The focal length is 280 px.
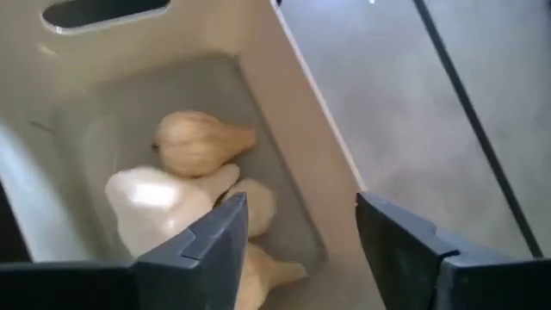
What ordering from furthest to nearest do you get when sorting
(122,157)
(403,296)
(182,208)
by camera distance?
(122,157) → (182,208) → (403,296)

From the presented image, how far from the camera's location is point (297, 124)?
0.167 m

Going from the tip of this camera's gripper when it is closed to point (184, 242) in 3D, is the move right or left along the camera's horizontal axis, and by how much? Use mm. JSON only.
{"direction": "left", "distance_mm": 33}

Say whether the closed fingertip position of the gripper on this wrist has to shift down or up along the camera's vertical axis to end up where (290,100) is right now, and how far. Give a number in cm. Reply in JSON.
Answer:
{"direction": "up", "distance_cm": 5.1}

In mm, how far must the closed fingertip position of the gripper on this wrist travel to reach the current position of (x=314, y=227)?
93

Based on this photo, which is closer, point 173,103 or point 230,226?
point 230,226

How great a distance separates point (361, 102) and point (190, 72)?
0.447 feet

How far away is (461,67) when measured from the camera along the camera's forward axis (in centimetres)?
27.3

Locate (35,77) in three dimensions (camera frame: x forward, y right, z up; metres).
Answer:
(0.145, -0.129, 0.041)

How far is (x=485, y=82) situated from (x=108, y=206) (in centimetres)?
34.4

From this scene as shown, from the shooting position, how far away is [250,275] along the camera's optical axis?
0.150 meters

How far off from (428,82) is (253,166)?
184mm

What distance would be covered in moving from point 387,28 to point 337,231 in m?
0.196

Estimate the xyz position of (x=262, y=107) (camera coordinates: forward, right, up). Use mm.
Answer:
(201, -14, 35)

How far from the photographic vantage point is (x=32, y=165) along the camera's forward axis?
138 mm

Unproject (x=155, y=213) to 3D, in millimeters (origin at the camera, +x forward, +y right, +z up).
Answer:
(134, -60, -28)

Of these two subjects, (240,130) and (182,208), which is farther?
(240,130)

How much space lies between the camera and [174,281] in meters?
0.046

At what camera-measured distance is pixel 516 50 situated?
0.982 ft

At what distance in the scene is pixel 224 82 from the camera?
0.646 feet

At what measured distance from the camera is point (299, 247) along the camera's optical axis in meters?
0.192

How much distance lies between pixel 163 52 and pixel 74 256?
12.8cm

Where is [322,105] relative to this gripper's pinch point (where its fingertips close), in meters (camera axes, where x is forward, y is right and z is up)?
(0.030, 0.010, 0.043)

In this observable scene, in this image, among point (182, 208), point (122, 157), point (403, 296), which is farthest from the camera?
point (122, 157)

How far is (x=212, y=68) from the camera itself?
196 mm

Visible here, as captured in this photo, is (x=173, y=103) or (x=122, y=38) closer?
(x=122, y=38)

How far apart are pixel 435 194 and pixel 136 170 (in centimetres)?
22.6
